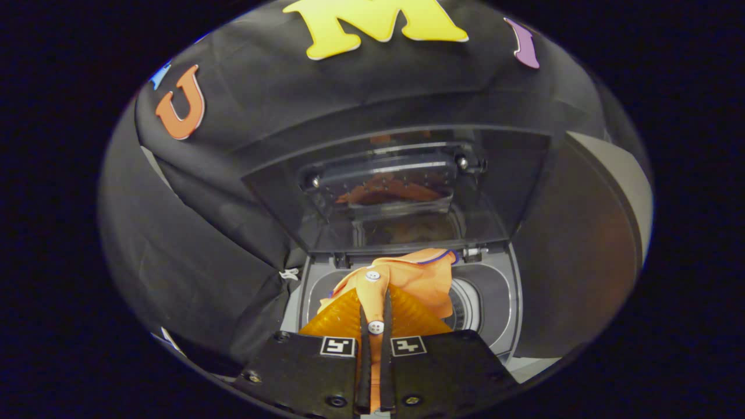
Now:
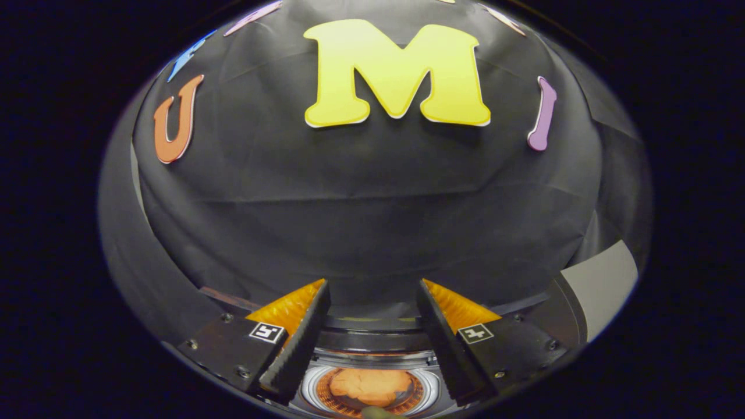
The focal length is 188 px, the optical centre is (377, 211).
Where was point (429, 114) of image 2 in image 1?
[411, 35]
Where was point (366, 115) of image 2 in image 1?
[359, 43]
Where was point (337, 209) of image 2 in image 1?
[354, 119]
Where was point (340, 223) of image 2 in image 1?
[360, 131]
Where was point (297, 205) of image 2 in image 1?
[318, 123]
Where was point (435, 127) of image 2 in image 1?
[420, 44]
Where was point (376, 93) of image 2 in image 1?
[361, 28]
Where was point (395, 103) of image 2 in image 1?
[379, 31]
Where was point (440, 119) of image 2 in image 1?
[423, 38]
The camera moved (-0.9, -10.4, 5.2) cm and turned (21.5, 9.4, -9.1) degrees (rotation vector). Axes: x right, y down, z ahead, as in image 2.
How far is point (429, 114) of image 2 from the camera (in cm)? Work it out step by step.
In image 1: (411, 35)
Lens distortion: too large to triangulate
Depth by eye: about 29.8 cm
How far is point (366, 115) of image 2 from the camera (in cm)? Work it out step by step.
In image 1: (359, 43)
Lens distortion: too large to triangulate
Depth by eye: about 29.6 cm
